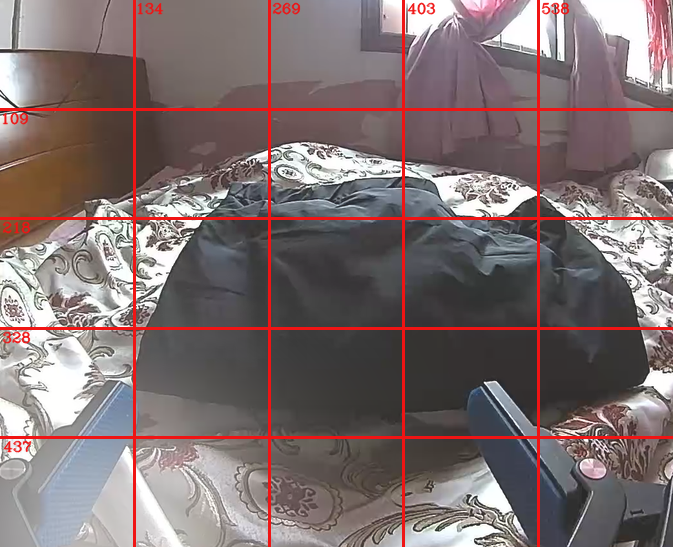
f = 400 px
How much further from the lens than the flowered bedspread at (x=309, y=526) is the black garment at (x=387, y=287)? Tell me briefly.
It's 8.6 cm deeper.
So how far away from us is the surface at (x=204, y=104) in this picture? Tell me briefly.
That's 142.8 cm.
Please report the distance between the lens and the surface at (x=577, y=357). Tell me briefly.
It's roughly 32.0 cm from the lens.
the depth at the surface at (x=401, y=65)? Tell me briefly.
That's 134.2 cm.
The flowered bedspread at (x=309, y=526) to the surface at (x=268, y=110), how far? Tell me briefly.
I'd say 146.5 cm.
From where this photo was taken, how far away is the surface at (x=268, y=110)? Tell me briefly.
It's 143.6 cm away.
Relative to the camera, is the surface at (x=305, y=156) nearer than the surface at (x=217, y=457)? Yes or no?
No.
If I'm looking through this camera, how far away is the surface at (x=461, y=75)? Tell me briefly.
Roughly 126.8 cm from the viewpoint.
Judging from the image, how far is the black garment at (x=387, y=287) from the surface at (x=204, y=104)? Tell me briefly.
Approximately 141.5 cm.
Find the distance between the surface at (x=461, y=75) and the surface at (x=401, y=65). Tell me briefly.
~23.1 cm
